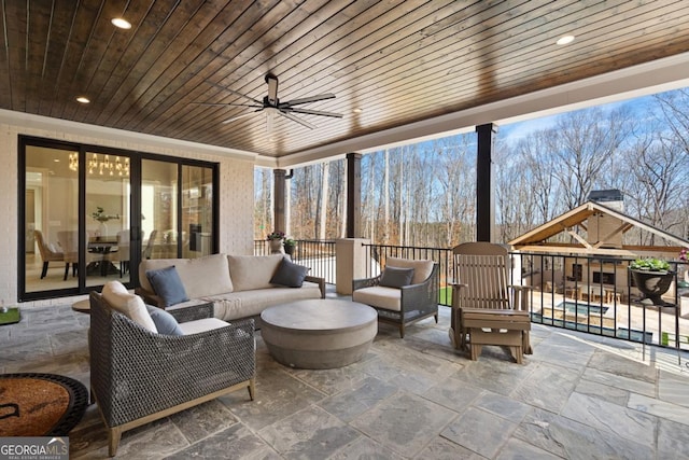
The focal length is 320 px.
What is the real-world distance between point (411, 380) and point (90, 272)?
19.7 ft

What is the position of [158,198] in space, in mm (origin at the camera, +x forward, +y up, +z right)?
(6598, 637, -3791)

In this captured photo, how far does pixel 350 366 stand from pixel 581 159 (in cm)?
944

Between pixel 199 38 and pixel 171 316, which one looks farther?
pixel 199 38

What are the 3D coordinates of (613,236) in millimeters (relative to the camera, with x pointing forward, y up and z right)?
(6480, -130, 5385)

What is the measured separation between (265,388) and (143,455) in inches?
35.8

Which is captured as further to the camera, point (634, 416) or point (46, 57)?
point (46, 57)

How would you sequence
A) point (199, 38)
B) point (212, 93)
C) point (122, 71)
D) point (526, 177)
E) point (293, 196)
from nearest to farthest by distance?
point (199, 38) < point (122, 71) < point (212, 93) < point (526, 177) < point (293, 196)

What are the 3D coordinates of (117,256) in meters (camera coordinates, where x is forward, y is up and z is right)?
(6.14, -0.51, -4.31)

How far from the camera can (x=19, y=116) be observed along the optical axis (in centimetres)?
504

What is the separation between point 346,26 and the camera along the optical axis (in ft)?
9.11

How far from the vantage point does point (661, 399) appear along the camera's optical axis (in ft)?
7.84

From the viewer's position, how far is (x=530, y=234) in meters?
6.65

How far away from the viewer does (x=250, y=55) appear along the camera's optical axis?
3.28 meters

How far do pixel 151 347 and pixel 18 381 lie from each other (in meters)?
1.76

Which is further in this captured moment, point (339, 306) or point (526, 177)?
point (526, 177)

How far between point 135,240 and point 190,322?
14.5 ft

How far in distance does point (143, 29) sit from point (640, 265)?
5.14 meters

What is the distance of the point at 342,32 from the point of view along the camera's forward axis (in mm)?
2875

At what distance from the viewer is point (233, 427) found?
2.04 m

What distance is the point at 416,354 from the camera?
325cm

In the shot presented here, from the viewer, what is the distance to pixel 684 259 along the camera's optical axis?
3008 millimetres

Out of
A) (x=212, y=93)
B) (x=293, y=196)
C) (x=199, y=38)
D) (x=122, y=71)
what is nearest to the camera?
(x=199, y=38)
